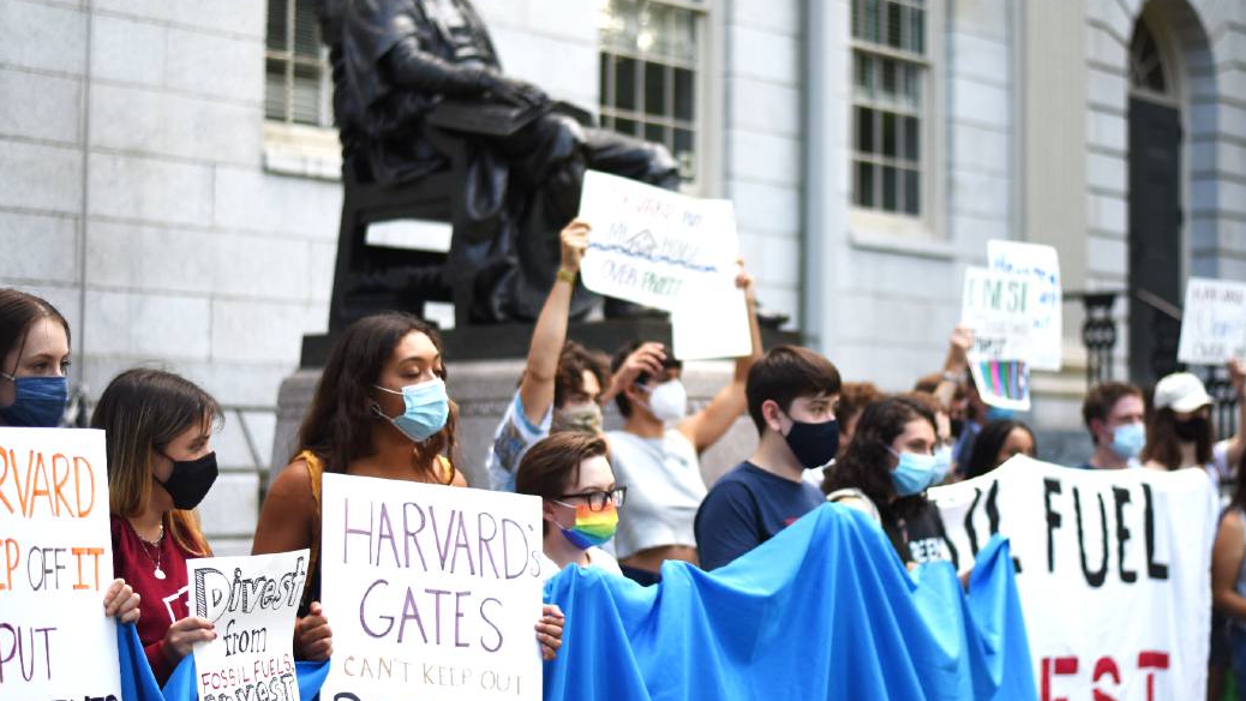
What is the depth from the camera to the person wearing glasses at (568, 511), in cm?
476.2
